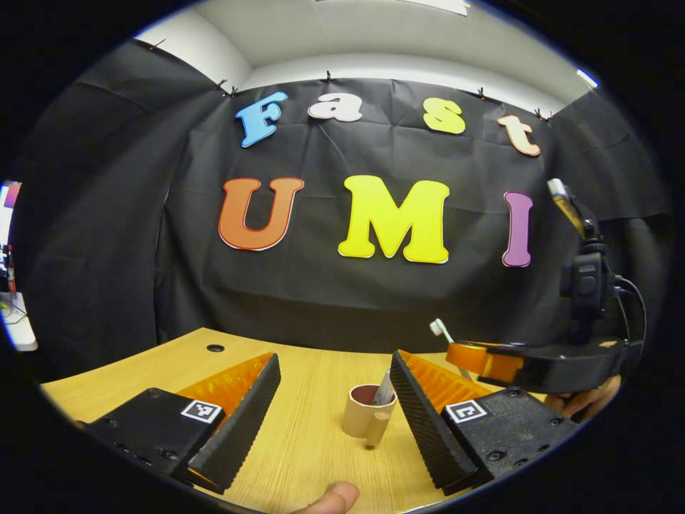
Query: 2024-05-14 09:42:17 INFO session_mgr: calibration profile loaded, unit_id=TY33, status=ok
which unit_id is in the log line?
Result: The unit_id is TY33.
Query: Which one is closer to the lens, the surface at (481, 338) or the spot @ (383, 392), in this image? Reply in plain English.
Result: Between the surface at (481, 338) and the spot @ (383, 392), the one more in the foreground is the spot @ (383, 392).
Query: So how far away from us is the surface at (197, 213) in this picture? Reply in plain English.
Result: The z-distance from the camera to the surface at (197, 213) is 66.3cm.
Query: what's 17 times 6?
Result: 17 times 6 is 102.
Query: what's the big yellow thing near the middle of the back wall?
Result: a letter M
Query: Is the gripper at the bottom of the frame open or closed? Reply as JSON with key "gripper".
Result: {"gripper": "open"}
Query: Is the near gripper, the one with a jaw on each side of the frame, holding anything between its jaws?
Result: No, it isn't gripping anything between its jaws.
